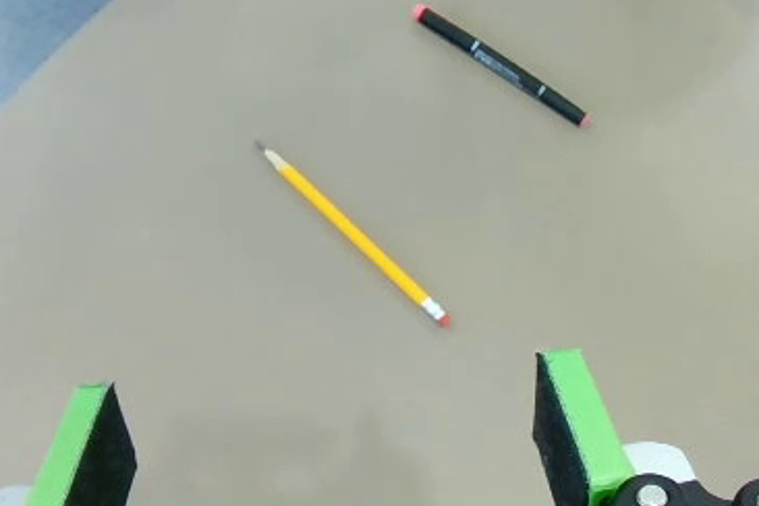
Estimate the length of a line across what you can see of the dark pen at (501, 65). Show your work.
True size ≈ 13.4 cm
Endpoints: (415, 9), (585, 121)
Size in pixels = sqrt((585 - 415)^2 + (121 - 9)^2) = 204 px
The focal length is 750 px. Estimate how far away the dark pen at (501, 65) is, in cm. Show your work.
Depth = focal length * true size / size in pixels = 750 * 13.4 / 204 = 49.3 cm
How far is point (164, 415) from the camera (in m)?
0.415
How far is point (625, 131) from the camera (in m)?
0.466
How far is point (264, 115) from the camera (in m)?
0.479
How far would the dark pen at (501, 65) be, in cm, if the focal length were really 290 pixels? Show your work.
Depth = focal length * true size / size in pixels = 290 * 13.4 / 204 = 19.0 cm
